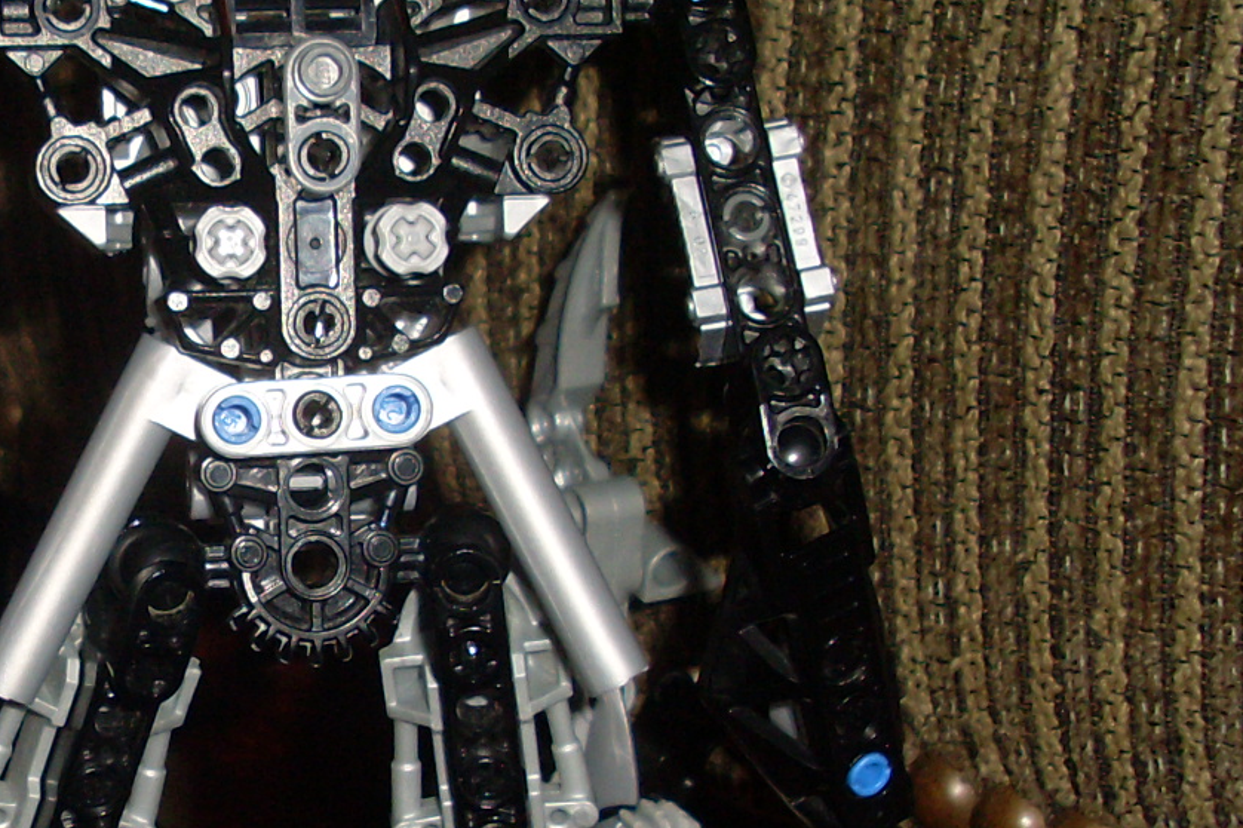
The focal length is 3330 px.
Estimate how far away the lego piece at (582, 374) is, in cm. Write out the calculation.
Edges: (594, 208), (683, 598)
Physical span ~ 5.3 cm
Span in pixels = sqrt((683 - 594)**2 + (598 - 208)**2) = 400 px
Depth = focal length * physical span / span in pixels = 3330 * 5.3 / 400 = 44.1 cm
